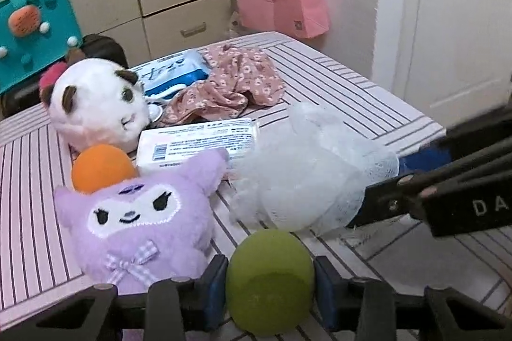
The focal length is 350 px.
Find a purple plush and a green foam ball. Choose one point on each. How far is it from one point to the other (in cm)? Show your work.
Purple plush: pixel (143, 221), depth ≈ 15.2 cm
Green foam ball: pixel (269, 280), depth ≈ 13.1 cm
Difference in the image plane ≈ 6.0 cm
Depth difference = 15.2 − 13.1 = 2.1 cm
Total distance = √(difference in the image plane² + depth difference²) = √(6.0² + 2.1²) = 6.4 cm
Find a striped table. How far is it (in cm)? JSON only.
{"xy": [382, 98], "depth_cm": 30.2}
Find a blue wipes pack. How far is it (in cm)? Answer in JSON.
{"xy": [174, 72], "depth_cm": 28.8}
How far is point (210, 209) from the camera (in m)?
0.170
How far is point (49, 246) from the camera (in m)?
0.193
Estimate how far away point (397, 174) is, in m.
0.186
